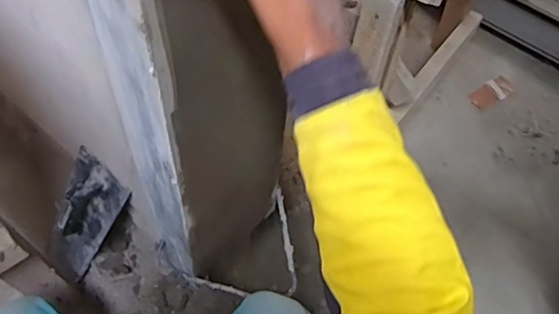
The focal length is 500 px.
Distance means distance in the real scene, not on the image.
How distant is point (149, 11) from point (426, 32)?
45.67 inches

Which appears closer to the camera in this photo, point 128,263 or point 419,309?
point 419,309

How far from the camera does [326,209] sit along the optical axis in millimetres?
309

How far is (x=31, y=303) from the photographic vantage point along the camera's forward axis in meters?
0.676

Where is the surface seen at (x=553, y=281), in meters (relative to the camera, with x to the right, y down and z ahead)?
(0.515, 0.233, 0.959)

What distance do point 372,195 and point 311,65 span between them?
0.276 ft

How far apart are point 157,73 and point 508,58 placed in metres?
1.136

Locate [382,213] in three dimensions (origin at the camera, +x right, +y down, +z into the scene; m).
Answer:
(0.060, 0.033, 0.297)

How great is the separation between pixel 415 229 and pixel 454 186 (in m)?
1.011

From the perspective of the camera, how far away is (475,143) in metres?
1.226

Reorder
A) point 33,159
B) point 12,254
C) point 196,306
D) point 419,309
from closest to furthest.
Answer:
point 419,309
point 12,254
point 196,306
point 33,159

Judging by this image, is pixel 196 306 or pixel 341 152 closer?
pixel 341 152

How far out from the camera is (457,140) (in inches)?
49.04

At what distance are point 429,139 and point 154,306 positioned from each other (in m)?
0.763

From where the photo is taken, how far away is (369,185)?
0.297 metres

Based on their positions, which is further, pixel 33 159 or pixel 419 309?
pixel 33 159

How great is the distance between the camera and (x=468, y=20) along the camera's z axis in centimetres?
122.3

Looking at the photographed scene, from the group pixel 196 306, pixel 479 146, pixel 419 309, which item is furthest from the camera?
pixel 479 146

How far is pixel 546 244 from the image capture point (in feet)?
3.328

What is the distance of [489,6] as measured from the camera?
134.4cm

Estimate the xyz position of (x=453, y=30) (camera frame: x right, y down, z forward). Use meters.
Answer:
(0.420, -0.306, 1.214)

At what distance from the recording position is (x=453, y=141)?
124.7 centimetres

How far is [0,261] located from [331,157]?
1.800ft
